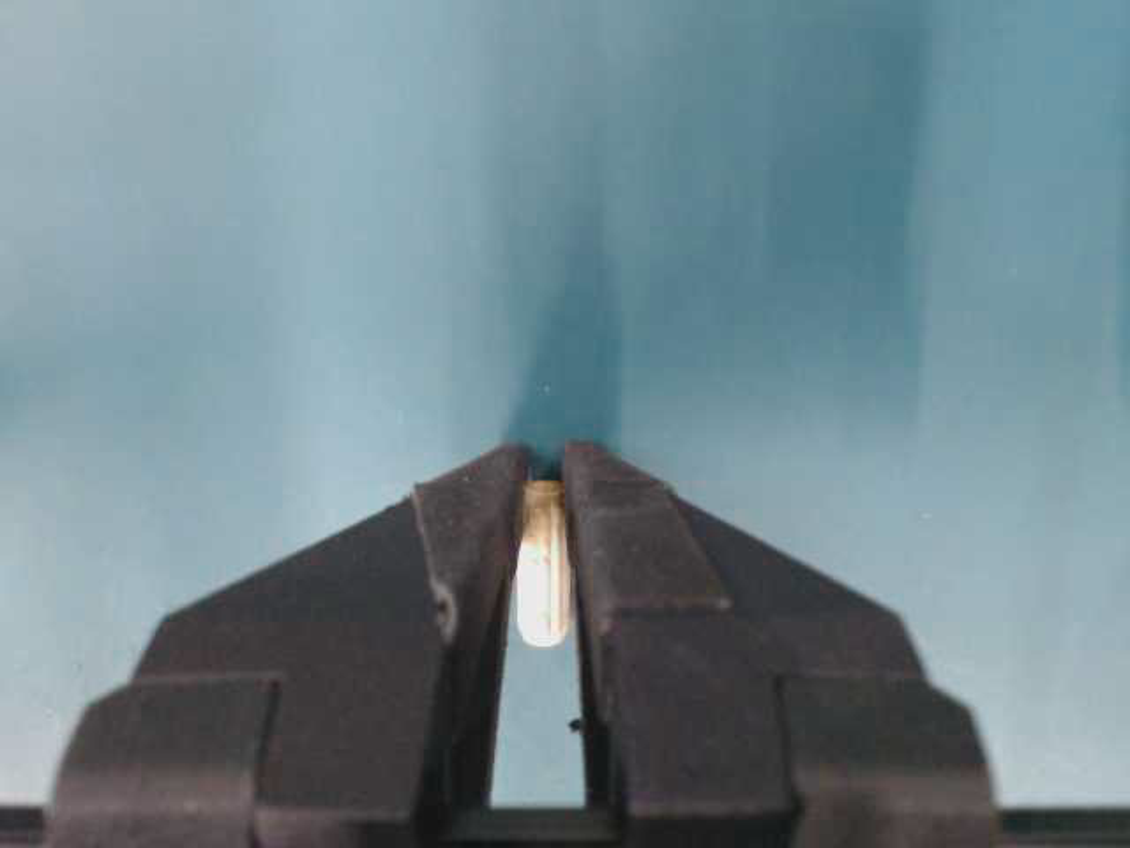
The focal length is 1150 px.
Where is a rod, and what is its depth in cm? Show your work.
Position in the image: (542, 573)
Edge pixels: (542, 479), (542, 647)
Size in pixels = 647 - 479 = 168 px
Real size ≈ 2.6 cm
Depth = focal length * real size / size in pixels = 1150 * 2.6 / 168 = 17.8 cm
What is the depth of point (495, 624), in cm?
12.8
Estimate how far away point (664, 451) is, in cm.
17.2
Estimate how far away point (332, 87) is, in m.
0.159
